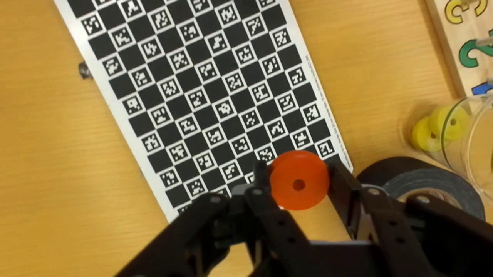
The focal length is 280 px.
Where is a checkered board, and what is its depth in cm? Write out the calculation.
Position in the image: (199, 62)
Opposite edges: (115, 119), (305, 45)
Size in the image = sqrt((305 - 115)**2 + (119 - 45)**2) = 204 px
Real size ~ 19.9 cm
Distance = focal length * real size / size in the image = 280 * 19.9 / 204 = 27.3 cm
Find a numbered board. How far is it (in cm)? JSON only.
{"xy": [463, 20], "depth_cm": 27.4}
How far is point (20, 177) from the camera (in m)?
0.30
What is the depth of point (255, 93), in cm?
28.2
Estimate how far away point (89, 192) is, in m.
0.31
